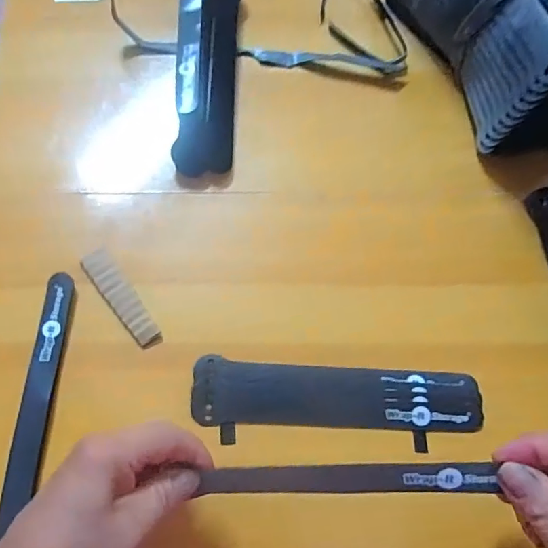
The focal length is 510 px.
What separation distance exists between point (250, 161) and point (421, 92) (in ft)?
0.531

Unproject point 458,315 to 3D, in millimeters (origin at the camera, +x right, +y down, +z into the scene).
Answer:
(145, 36, 428)

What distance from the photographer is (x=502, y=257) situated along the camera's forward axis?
434 mm

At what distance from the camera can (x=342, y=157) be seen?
0.463 metres

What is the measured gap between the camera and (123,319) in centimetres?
36.3

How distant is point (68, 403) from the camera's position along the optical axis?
0.337m

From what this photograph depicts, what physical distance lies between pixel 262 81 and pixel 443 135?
0.161m

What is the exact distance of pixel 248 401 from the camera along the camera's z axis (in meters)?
0.353

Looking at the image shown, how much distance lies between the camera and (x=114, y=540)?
0.219m

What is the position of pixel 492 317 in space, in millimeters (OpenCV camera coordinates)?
(169, 36, 422)

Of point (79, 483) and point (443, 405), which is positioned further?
point (443, 405)

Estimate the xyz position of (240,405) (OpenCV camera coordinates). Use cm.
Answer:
(-2.4, 9.4, 35.0)

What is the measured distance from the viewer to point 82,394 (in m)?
0.342

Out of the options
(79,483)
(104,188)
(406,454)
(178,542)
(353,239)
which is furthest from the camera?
(353,239)

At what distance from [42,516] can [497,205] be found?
0.402m

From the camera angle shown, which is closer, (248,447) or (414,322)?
(248,447)

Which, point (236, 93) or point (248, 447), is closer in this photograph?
point (248, 447)

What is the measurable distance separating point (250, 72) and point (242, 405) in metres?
0.287

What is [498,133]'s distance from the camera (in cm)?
42.5

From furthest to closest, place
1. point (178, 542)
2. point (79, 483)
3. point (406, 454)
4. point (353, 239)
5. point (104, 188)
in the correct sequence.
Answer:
point (353, 239), point (104, 188), point (406, 454), point (178, 542), point (79, 483)

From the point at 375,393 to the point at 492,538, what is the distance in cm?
11.5

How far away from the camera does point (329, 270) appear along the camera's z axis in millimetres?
438

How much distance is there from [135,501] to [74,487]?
0.032 metres
